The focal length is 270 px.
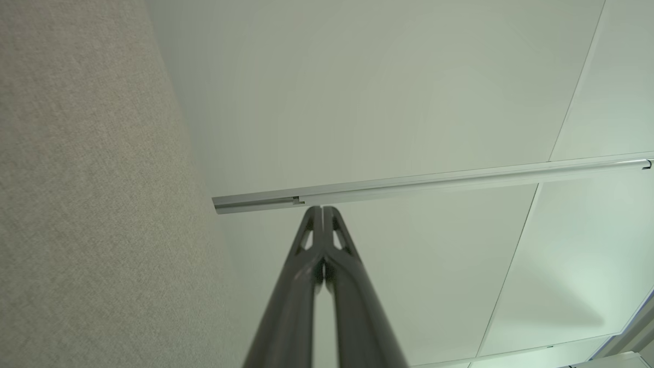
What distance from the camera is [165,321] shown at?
251mm

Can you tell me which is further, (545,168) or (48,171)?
(545,168)

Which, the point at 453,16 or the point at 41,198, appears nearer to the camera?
the point at 41,198

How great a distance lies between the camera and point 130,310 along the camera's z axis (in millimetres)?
208

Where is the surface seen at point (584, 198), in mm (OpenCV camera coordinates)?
(871, 49, 868)

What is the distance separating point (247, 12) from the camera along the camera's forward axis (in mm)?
549

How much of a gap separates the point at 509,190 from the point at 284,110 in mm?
725

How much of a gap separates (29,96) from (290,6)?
1.686 ft

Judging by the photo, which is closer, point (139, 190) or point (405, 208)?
point (139, 190)

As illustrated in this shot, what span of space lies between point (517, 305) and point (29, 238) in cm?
153.3

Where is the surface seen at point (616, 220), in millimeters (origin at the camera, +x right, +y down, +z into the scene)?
(1073, 134, 934)

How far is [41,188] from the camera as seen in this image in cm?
15.1

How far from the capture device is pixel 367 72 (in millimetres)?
624

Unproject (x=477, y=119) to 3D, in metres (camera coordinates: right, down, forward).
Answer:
(0.392, -0.168, 0.697)

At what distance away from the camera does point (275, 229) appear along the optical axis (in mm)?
839

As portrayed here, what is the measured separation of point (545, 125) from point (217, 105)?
33.59 inches

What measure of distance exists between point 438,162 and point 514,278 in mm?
700

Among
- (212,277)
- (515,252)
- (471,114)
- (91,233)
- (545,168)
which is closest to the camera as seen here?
(91,233)

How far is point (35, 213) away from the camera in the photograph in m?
0.146

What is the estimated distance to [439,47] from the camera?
1.983ft

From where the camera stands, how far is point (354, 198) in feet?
2.620

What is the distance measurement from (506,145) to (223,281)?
0.782m

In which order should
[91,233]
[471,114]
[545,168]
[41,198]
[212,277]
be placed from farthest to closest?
1. [545,168]
2. [471,114]
3. [212,277]
4. [91,233]
5. [41,198]
